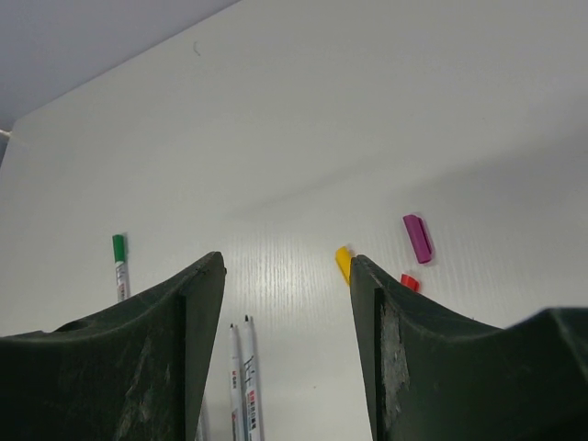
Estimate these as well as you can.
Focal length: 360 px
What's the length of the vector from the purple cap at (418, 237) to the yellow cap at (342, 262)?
About 7 cm
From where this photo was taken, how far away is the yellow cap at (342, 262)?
About 32 cm
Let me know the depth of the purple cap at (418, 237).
About 30 cm
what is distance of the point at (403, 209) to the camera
About 32 cm
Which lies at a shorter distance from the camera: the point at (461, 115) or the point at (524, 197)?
The point at (524, 197)
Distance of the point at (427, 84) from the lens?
About 35 cm
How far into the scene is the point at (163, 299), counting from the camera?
About 9 cm
